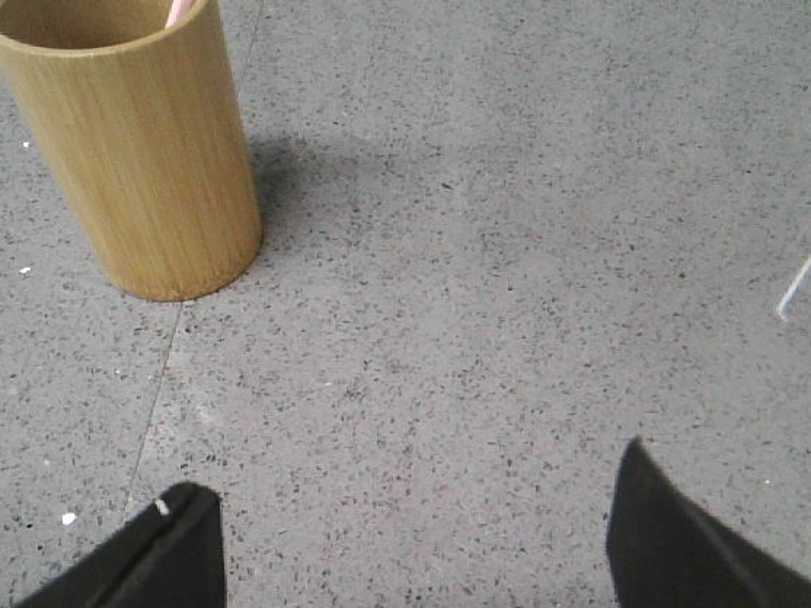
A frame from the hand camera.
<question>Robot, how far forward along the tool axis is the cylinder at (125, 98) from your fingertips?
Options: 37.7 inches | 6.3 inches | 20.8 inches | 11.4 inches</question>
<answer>6.3 inches</answer>
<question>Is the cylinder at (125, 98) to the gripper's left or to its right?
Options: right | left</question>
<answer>left</answer>
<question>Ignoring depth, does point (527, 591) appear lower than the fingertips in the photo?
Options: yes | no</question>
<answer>yes</answer>
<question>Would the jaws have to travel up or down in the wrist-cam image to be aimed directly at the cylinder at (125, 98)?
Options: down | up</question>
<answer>up</answer>
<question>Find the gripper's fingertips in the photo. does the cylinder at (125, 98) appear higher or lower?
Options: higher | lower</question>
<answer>higher</answer>
